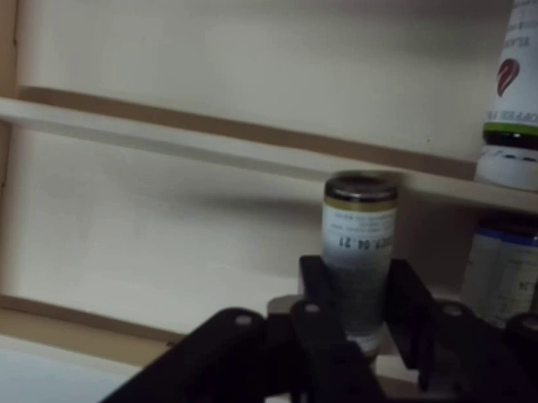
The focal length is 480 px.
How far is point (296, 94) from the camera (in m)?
0.19
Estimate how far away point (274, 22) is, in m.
0.18
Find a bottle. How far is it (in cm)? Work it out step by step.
Location: (361, 235)
Edges: (322, 260), (388, 266)
Span in pixels = sqrt((388 - 322)^2 + (266 - 260)^2) = 66 px
Real span: about 2.2 cm
Distance = focal length * real span / span in pixels = 480 * 2.2 / 66 = 16.0 cm
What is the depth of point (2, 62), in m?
0.19
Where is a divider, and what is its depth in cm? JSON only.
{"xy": [144, 133], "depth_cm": 17.6}
